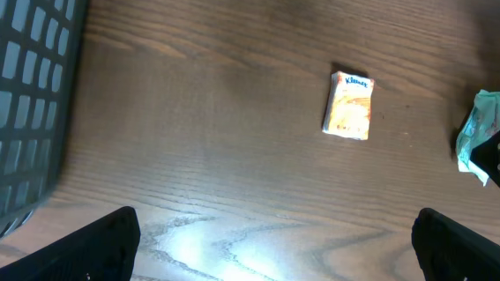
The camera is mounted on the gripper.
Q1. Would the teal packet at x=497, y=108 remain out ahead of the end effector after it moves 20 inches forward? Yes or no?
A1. No.

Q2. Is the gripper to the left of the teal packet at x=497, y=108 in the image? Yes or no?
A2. Yes.

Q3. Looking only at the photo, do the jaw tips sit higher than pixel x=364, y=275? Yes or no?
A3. Yes.

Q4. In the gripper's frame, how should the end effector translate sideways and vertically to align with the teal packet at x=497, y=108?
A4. 11.3 inches right, 2.9 inches down.

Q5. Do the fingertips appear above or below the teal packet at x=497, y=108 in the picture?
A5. Below.

